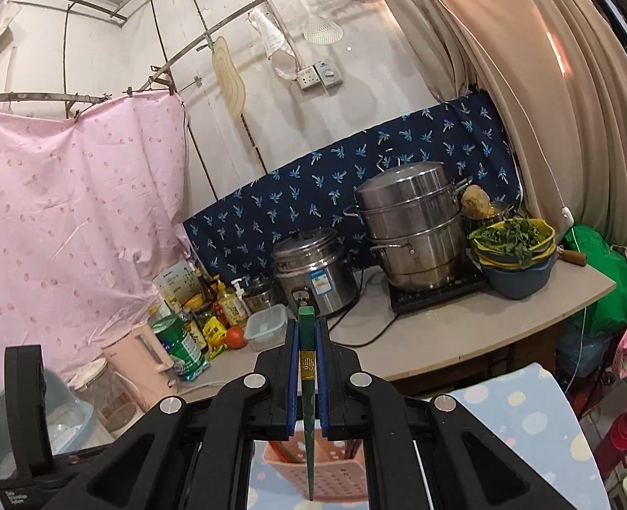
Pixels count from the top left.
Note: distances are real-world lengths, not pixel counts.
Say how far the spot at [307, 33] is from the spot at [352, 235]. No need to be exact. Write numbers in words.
eighty-one centimetres
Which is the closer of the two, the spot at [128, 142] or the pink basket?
the pink basket
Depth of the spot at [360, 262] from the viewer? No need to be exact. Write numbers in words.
one hundred twelve centimetres
